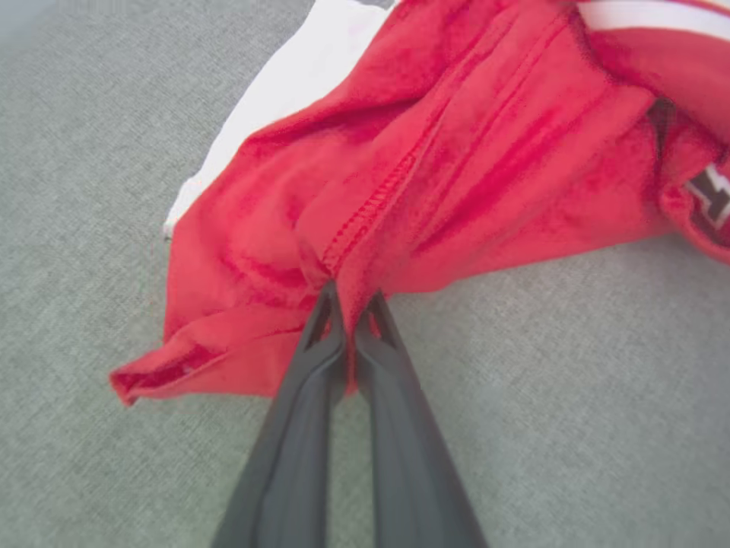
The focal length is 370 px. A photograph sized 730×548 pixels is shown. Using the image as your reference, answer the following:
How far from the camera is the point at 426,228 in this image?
114 mm

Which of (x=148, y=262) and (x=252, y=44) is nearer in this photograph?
(x=148, y=262)

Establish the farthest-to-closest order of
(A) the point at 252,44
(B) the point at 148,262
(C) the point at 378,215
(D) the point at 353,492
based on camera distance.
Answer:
(A) the point at 252,44 > (B) the point at 148,262 > (D) the point at 353,492 > (C) the point at 378,215

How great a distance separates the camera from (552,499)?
0.417 ft

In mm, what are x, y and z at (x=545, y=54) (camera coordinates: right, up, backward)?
(60, 73, -118)

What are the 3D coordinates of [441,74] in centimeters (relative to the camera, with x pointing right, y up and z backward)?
(2.7, 7.1, -13.0)

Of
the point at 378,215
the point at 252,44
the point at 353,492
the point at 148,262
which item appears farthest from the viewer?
the point at 252,44

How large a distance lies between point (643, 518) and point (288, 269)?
153 millimetres

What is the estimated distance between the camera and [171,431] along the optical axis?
13.0 centimetres

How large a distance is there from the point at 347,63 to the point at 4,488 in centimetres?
21.1

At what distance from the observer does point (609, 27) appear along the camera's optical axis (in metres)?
0.113

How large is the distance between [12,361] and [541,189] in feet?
0.655

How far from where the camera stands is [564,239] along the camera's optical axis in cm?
13.6

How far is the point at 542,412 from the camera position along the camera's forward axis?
0.133m

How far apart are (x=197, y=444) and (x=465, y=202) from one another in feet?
0.399

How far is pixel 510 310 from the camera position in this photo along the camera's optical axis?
0.140 m

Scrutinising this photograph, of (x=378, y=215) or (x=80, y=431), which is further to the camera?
(x=80, y=431)

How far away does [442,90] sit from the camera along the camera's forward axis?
0.117 meters

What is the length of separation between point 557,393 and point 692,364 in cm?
5.8

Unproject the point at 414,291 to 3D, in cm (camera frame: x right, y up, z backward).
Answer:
(1.7, -0.6, -12.9)

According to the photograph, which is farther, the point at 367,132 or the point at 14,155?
the point at 14,155

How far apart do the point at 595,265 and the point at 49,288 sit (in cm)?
21.6

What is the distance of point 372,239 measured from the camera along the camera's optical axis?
0.101m
